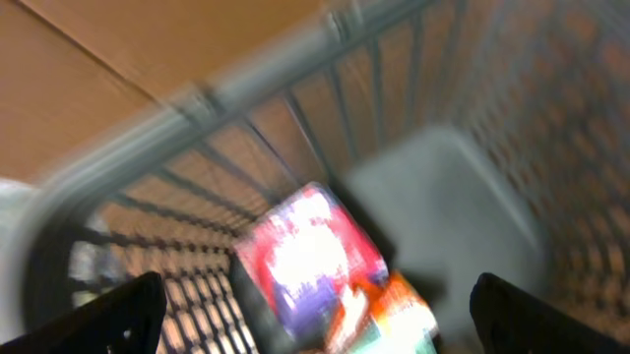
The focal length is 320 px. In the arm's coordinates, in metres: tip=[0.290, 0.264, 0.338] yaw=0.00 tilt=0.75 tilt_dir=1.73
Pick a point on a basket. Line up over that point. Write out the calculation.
Basket: pixel (482, 82)
Spot straight below the gripper: (349, 276)
Gap right in the picture ≈ 0.139 m
Gap up in the picture ≈ 0.190 m
Picture right, in the arm's axes = (cos(yaw), sin(yaw)) = (cos(0.00), sin(0.00)) = (1.000, 0.000)
Picture up, in the arm's axes = (-sin(yaw), cos(yaw)) = (0.000, 1.000)
Move = gap right × picture right + gap up × picture up = 0.139 × (1.000, 0.000) + 0.190 × (0.000, 1.000) = (0.139, 0.190) m
Target = tip + move = (0.290, 0.264) + (0.139, 0.190) = (0.429, 0.454) m
Distance to move = √(0.139² + 0.190²) = 0.235 m
Lined up to begin with (within 0.02 m)? 0.235 ≥ 0.02, so no
